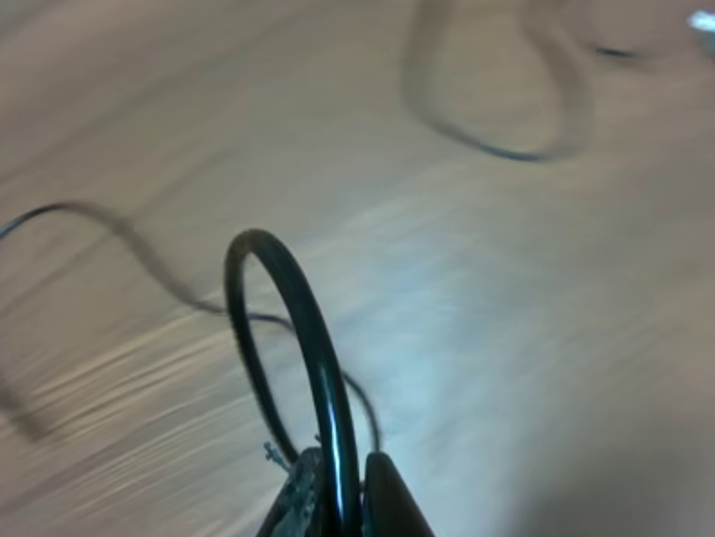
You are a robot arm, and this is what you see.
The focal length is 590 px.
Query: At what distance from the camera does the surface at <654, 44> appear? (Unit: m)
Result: 0.479
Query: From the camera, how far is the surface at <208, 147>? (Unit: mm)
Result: 527
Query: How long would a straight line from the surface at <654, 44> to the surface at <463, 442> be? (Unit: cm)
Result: 35.8
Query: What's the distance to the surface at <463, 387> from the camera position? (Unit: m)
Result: 0.434
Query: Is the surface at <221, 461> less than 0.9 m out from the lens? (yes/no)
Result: Yes
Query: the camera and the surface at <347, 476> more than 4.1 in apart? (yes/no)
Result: No
